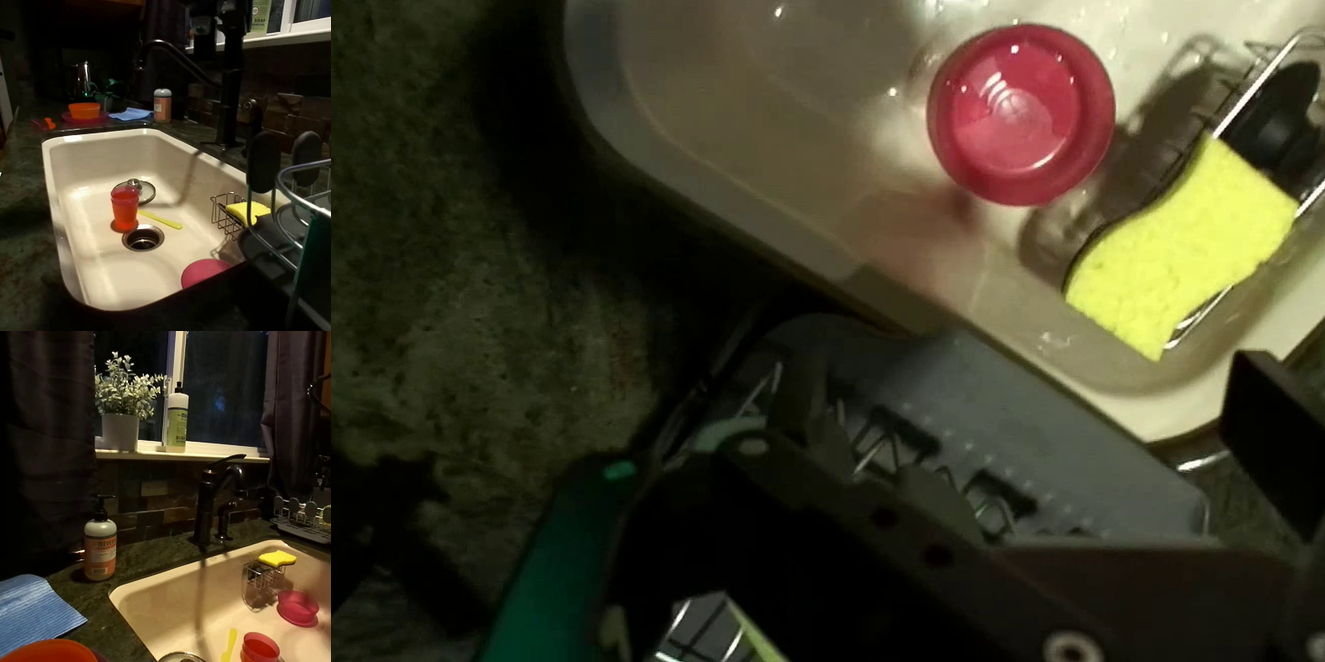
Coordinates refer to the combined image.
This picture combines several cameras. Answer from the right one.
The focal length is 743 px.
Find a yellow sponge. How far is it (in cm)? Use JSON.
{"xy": [1180, 247], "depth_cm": 40.8}
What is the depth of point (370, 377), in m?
0.40
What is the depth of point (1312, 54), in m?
0.41
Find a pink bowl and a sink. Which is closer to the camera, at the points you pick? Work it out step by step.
Pink bowl: pixel (1024, 115), depth ≈ 53.9 cm
Sink: pixel (704, 106), depth ≈ 42.2 cm
Compare the depths: 42.2 < 53.9
Answer: sink
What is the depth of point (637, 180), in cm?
36.0
